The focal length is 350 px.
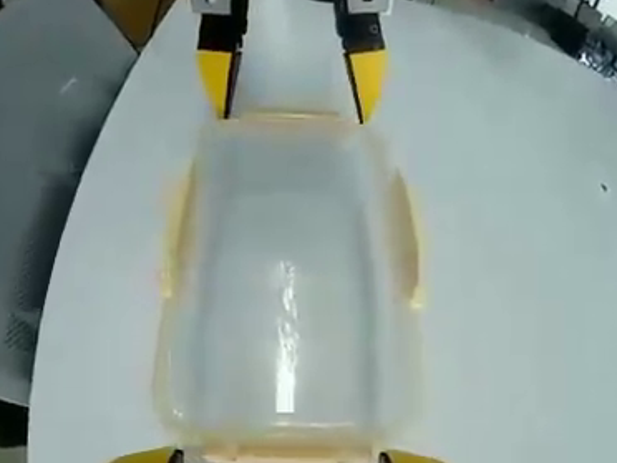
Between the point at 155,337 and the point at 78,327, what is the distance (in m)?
0.06

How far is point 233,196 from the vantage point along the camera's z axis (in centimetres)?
25.8

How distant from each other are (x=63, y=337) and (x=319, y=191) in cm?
21.5

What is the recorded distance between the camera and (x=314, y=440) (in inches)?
6.73

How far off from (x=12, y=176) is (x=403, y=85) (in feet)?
1.35

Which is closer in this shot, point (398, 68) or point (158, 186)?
point (158, 186)

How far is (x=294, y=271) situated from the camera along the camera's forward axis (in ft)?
0.74

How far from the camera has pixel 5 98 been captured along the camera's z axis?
20.9 centimetres

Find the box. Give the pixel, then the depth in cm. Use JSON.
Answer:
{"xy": [286, 291], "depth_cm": 21.7}

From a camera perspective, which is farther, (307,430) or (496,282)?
(496,282)

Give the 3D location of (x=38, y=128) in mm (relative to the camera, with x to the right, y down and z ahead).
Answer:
(-251, -111, 251)

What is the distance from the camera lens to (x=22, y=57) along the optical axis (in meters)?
0.22

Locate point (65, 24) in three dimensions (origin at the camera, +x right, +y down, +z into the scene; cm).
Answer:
(-26.1, -25.3, 27.4)

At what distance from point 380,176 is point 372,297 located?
0.11 metres

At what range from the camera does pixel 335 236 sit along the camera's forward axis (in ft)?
0.80

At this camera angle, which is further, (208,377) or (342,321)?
(342,321)

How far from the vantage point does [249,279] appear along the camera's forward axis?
0.720ft

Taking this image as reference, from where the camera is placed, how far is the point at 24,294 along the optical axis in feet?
0.67
